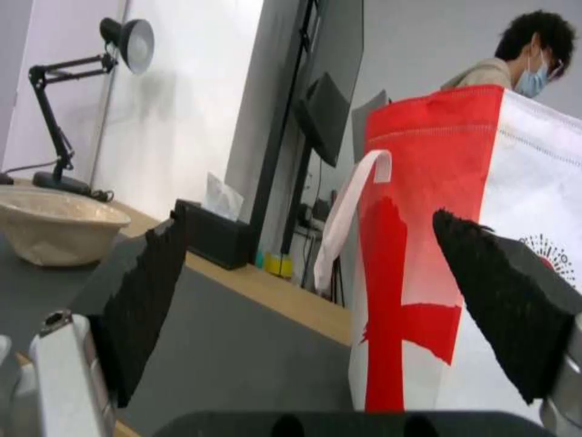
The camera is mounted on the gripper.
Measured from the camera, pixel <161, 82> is 1068 millimeters away.
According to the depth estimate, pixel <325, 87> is 1083 millimeters from the camera.
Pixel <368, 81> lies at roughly 2778 millimeters from the camera.
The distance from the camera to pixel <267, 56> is 1087 millimeters.
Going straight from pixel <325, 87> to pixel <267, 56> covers 231 millimeters.
